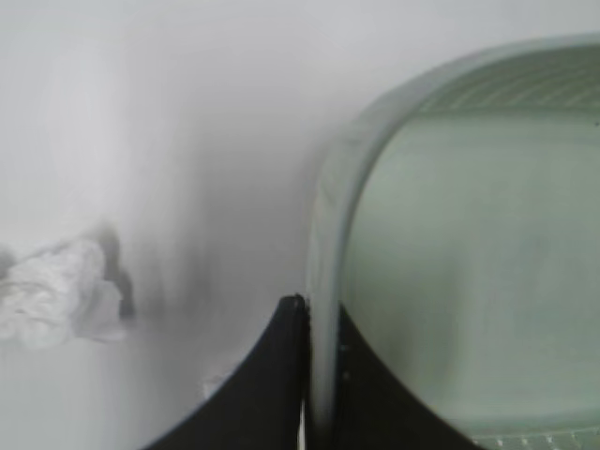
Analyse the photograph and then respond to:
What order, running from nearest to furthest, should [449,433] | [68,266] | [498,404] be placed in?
[449,433] → [68,266] → [498,404]

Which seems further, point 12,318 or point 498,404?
point 498,404

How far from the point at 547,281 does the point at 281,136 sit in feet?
0.438

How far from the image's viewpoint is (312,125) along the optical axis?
0.697ft

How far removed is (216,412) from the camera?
2.76 inches

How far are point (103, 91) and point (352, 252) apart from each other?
0.393 ft

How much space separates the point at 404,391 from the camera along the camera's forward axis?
0.077 m

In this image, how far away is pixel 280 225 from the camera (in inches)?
8.64

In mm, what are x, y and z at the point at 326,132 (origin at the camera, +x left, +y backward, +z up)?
(-11, -214, 37)

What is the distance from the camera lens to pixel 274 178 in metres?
0.214

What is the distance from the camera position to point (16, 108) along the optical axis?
18.0 centimetres

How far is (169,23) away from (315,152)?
3.22 inches

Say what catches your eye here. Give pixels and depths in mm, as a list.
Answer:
- basket wall [470,263]: 193 mm

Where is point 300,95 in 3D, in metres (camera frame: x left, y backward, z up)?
(0.001, -0.209, 0.053)

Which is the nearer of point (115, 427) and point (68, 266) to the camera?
point (68, 266)

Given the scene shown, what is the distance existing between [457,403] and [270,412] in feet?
0.534

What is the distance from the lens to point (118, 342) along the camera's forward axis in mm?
210

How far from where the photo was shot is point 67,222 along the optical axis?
7.59 inches
